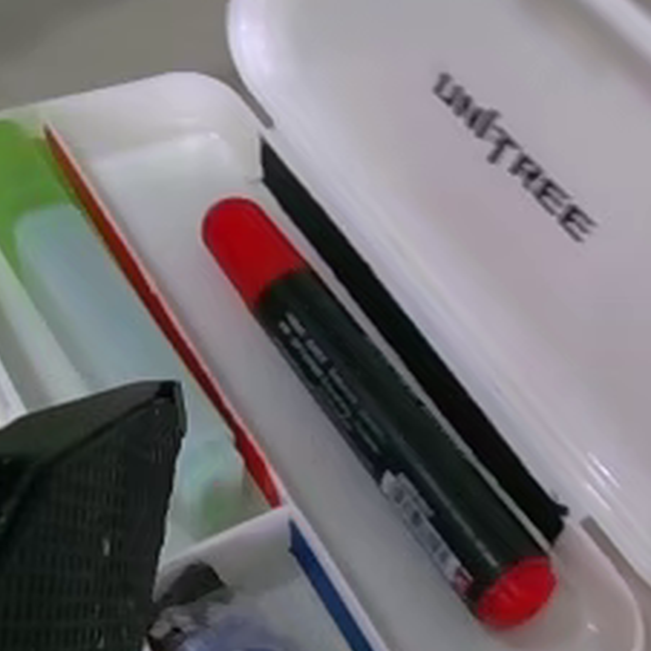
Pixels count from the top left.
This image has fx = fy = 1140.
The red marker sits 22 centimetres from the camera.
